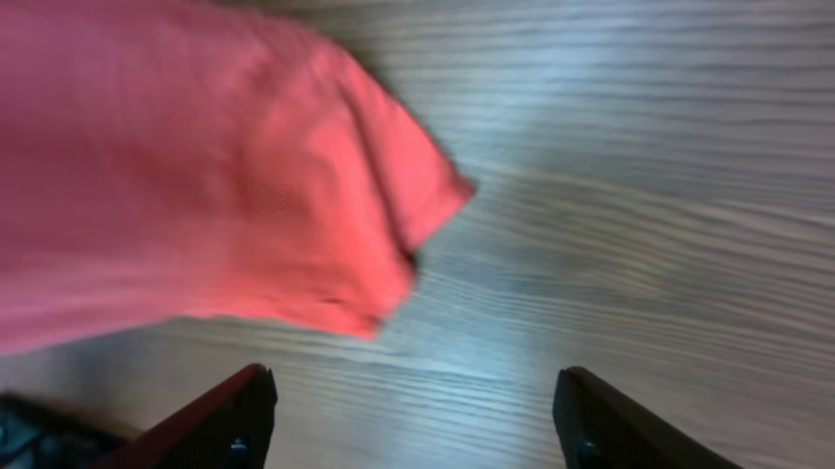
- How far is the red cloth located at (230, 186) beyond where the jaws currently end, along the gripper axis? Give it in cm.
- The along-axis distance from the fingertips to the red cloth located at (230, 186) works out to 24.1 cm.
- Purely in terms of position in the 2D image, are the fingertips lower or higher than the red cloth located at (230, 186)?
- In the 2D image, the fingertips appear lower than the red cloth located at (230, 186).
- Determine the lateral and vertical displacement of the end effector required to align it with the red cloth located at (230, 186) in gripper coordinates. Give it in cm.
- In the tool frame, pointing the fingers straight at the red cloth located at (230, 186) calls for a shift of 14.5 cm to the left and 3.3 cm down.
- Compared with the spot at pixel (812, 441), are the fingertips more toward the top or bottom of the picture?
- The fingertips are closer to the top edge than the spot at pixel (812, 441).
